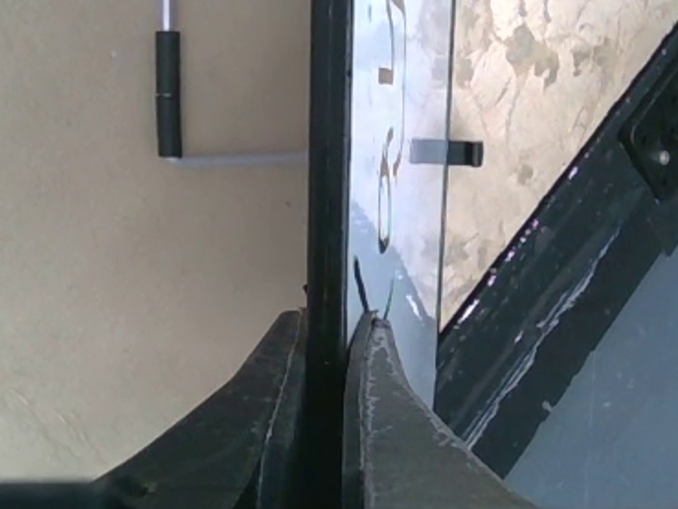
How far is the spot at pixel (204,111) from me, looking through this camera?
35.1 cm
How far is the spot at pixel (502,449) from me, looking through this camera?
50.2 cm
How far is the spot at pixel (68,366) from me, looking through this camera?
34.4 cm
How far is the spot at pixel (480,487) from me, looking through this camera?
7.9 cm
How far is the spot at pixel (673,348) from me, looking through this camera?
60.2 cm
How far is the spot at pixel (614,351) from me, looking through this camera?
55.6 cm
